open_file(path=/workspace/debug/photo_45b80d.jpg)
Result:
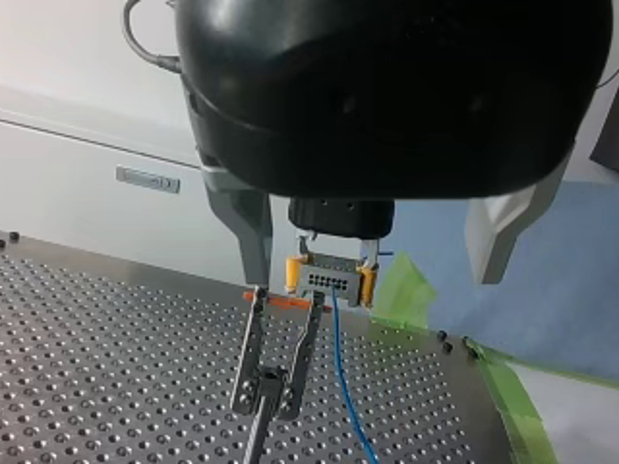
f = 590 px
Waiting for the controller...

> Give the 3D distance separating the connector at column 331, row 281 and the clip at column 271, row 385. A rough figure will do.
Straight line: 0.15 m.
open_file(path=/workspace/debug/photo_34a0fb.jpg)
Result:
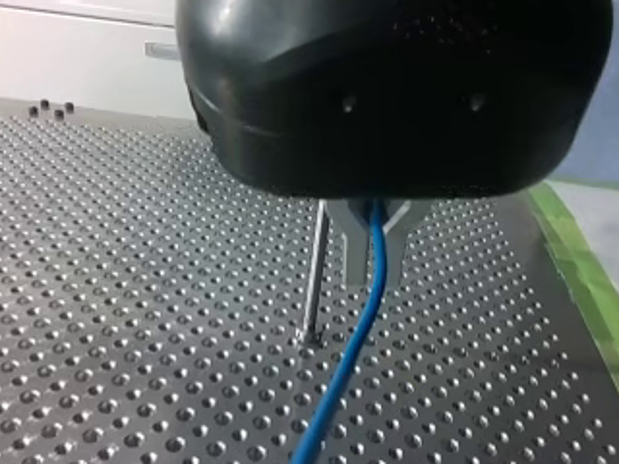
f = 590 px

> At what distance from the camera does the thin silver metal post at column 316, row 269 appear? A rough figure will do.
About 0.35 m from the camera.
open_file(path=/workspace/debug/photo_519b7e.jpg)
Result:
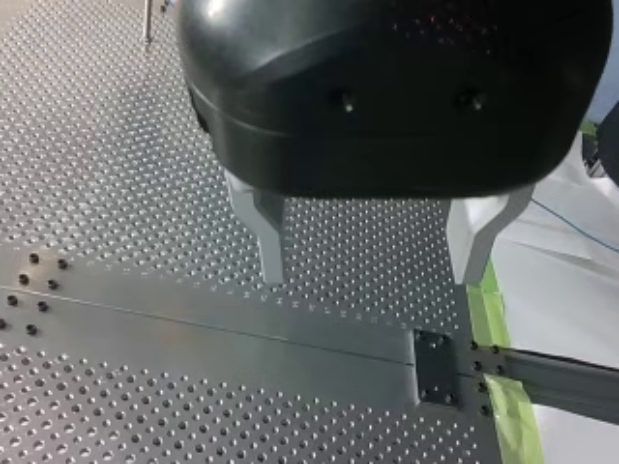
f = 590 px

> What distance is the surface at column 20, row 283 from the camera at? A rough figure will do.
0.64 m from the camera.
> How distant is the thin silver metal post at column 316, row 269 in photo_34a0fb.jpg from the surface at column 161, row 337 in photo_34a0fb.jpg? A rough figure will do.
About 0.10 m apart.
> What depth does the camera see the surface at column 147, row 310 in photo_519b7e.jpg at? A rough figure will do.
It's roughly 0.65 m from the lens.
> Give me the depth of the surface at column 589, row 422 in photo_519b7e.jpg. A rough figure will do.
I'd say 0.70 m.
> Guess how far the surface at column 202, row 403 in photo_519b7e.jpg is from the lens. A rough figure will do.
About 0.59 m from the camera.
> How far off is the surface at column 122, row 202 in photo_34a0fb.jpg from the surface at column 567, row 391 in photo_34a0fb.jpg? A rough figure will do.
Just about 0.38 m.
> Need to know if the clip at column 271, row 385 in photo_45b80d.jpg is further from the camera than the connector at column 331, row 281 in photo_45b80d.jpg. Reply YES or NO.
NO
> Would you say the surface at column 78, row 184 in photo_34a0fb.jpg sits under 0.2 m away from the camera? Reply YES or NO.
NO
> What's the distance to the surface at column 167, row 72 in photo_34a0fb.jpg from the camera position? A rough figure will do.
Maybe 1.16 m.
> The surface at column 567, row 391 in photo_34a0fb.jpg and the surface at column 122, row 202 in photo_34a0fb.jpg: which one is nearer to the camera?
The closer one is the surface at column 567, row 391 in photo_34a0fb.jpg.
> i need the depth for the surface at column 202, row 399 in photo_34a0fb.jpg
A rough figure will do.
Roughly 0.32 m.
